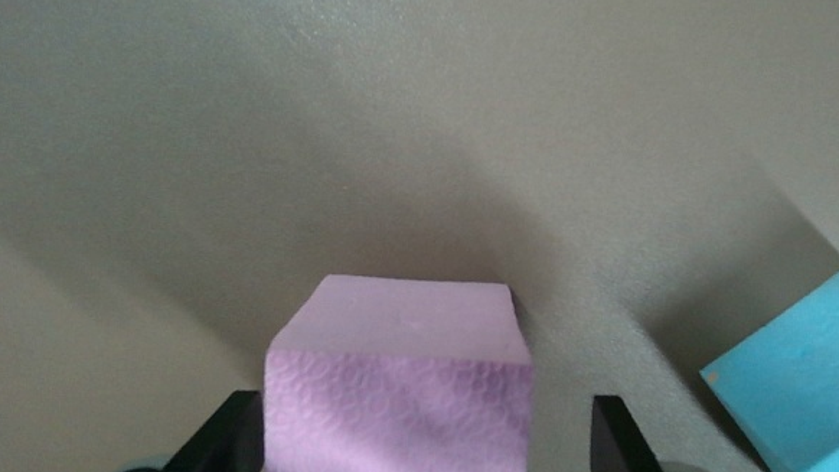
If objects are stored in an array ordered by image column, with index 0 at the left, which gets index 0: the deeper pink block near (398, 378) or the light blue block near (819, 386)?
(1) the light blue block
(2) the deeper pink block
(2)
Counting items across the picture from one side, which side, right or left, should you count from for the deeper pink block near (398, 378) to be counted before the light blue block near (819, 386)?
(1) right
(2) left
(2)
